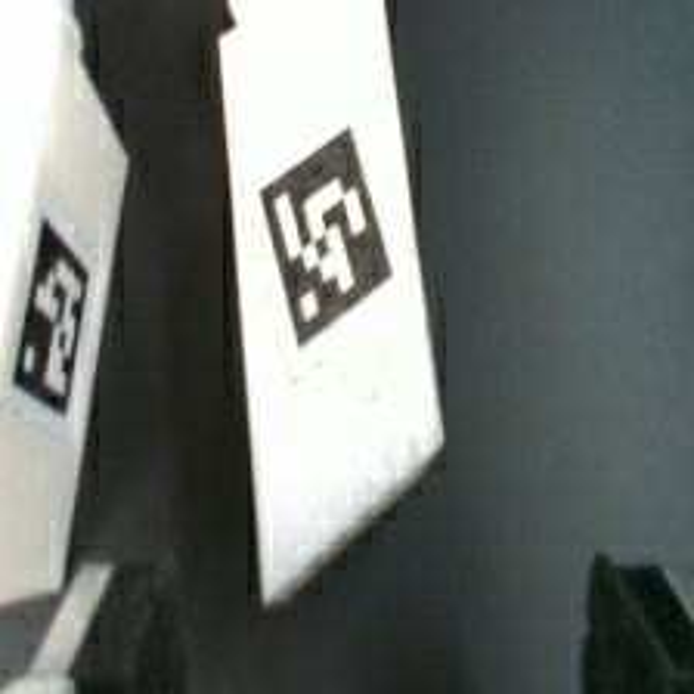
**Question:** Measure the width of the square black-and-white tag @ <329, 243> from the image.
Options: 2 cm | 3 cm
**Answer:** 2 cm

